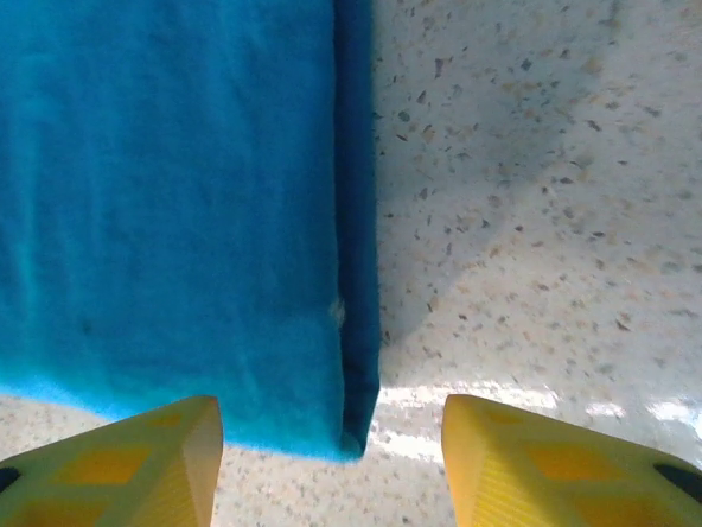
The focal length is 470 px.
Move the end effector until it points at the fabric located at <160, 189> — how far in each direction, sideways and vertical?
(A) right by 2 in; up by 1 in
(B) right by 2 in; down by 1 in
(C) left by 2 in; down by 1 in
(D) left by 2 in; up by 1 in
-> (D) left by 2 in; up by 1 in
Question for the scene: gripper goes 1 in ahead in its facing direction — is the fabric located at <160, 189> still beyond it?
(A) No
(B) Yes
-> (B) Yes
